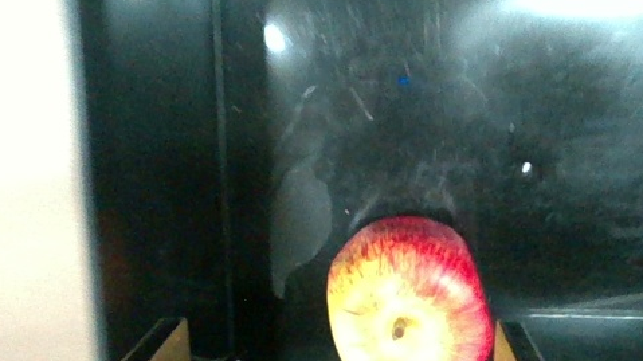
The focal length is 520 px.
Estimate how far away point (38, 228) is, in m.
0.28
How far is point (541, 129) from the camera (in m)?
0.25
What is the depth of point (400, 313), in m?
0.20
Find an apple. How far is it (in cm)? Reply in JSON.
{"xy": [410, 309], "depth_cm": 19.8}
